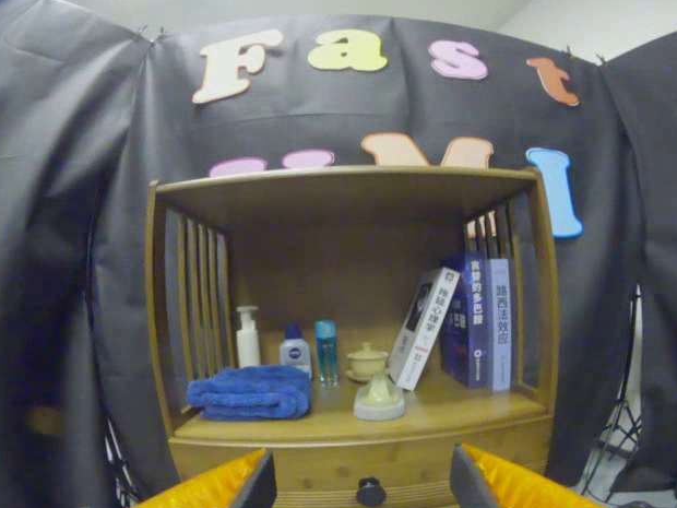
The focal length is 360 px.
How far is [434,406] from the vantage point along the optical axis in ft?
1.575

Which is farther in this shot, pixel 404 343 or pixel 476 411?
pixel 404 343

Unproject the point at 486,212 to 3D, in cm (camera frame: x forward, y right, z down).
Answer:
(65.7, 28.4, -10.2)

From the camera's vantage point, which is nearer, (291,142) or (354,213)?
(354,213)

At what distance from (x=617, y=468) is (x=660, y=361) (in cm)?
63.8

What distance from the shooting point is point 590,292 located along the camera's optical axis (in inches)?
32.62

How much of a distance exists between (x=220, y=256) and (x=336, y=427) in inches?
19.19

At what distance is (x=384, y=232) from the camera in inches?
31.53

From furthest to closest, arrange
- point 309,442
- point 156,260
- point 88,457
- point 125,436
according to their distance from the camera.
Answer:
point 125,436, point 88,457, point 156,260, point 309,442

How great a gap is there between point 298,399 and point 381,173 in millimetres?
375

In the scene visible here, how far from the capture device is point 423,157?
0.870 m

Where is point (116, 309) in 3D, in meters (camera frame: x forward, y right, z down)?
(0.734, -0.537, 0.125)

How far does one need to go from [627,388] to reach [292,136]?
4.775 feet

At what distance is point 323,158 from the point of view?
863 mm

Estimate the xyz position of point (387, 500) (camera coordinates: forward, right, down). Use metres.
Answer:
(0.361, 0.060, 0.369)

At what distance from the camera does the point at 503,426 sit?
1.251 ft

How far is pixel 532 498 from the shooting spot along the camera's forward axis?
0.245 feet

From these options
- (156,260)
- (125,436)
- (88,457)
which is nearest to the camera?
(156,260)

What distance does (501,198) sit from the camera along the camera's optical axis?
22.35 inches

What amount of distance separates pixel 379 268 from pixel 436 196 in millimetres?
276

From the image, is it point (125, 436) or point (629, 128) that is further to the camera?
point (629, 128)

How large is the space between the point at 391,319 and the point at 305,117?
2.048 feet

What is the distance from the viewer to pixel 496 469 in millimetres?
101
